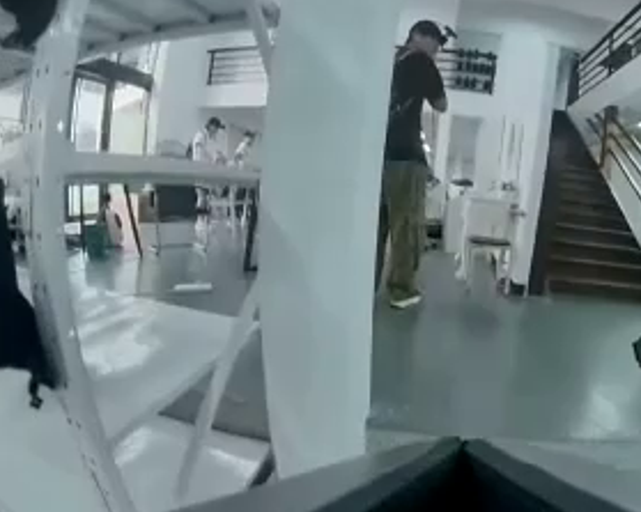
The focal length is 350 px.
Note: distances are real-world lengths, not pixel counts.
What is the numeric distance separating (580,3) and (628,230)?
4.79 m

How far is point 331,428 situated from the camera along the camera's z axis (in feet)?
2.77

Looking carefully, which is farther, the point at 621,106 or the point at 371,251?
the point at 621,106

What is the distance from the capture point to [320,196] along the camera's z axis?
74.3 centimetres

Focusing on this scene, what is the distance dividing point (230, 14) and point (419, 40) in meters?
1.38

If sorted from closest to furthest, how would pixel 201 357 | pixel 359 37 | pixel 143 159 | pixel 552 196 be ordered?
pixel 143 159 < pixel 359 37 < pixel 201 357 < pixel 552 196

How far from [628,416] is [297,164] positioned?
132.9 cm

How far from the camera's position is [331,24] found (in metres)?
0.68

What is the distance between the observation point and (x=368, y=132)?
2.406ft

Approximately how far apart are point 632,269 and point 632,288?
0.934 feet

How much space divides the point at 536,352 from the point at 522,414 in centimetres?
55.6

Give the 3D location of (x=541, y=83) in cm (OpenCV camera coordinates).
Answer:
(154.0, -136.0, 208.0)

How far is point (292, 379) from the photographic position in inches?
33.22

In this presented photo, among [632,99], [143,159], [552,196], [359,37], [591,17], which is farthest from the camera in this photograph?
[591,17]

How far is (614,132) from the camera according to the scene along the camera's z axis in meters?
3.33

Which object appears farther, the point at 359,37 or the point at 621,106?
the point at 621,106

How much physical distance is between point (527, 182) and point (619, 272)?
1307mm

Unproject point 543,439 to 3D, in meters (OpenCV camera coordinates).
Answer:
(0.630, 0.572, 0.805)

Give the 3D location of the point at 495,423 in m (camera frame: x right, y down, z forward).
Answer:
(0.518, 0.545, 0.922)

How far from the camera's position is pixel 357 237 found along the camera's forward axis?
769 millimetres

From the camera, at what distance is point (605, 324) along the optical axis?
1.64 m

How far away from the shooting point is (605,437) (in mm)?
741
